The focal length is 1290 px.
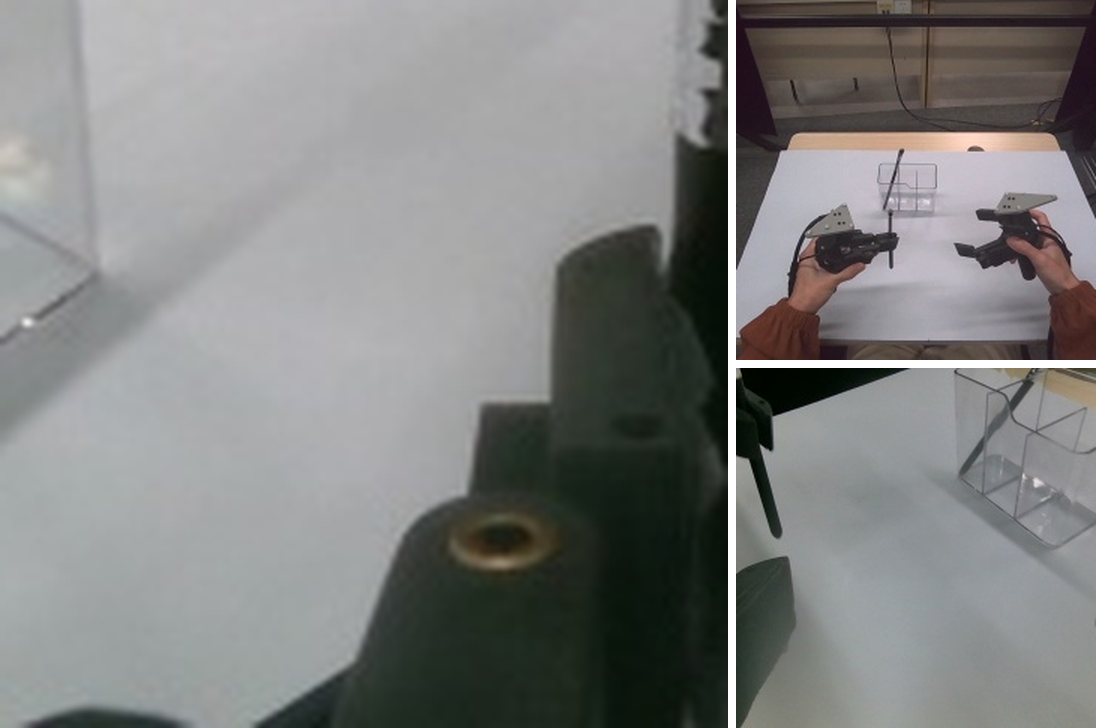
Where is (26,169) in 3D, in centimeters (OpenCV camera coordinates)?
(-6.3, -3.8, 25.8)

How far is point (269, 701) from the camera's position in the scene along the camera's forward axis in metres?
0.222

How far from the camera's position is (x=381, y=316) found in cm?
29.2

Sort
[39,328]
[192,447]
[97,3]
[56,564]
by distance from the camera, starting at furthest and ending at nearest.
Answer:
1. [97,3]
2. [39,328]
3. [192,447]
4. [56,564]

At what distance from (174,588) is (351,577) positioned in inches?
1.21

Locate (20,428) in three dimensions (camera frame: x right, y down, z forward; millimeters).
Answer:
(-64, 12, 264)

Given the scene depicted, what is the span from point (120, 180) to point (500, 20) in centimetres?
13.7

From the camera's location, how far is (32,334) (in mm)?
283

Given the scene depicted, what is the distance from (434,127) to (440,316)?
3.02 inches

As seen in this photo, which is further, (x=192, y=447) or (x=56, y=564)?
(x=192, y=447)

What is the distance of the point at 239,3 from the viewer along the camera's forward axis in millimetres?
390

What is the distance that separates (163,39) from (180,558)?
0.601 ft

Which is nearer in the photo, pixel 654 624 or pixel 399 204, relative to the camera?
pixel 654 624

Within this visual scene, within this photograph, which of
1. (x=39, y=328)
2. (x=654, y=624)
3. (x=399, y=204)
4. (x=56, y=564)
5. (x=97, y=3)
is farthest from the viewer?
(x=97, y=3)

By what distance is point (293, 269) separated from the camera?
0.301 meters

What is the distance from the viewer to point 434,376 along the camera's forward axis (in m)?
0.279

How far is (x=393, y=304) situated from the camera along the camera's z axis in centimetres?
29.5

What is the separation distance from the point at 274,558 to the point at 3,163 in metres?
0.090

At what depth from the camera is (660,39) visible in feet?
1.286

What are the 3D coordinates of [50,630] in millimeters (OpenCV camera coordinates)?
(-51, 44, 231)

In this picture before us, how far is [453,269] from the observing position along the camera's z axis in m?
0.304

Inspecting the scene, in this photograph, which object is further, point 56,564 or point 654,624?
point 56,564

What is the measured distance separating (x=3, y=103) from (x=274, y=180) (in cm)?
9.2
